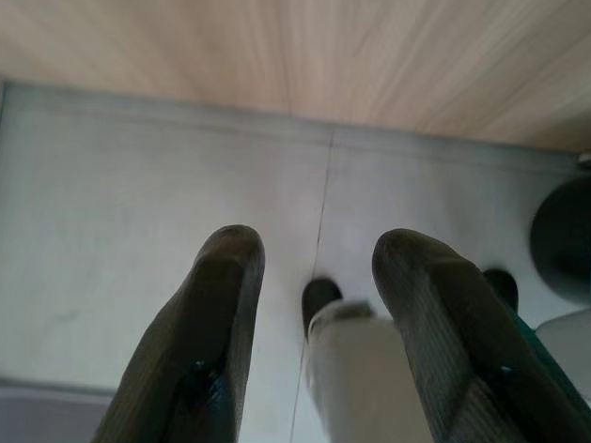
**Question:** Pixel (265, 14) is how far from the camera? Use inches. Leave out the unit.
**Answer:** 11.7

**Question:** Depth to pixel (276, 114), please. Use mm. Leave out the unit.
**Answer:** 619

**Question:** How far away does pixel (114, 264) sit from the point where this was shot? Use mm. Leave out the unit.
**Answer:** 633

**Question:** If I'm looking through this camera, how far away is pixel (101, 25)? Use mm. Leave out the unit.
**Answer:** 358

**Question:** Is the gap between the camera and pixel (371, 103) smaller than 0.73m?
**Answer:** Yes

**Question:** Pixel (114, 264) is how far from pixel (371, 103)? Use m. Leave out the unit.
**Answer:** 0.481

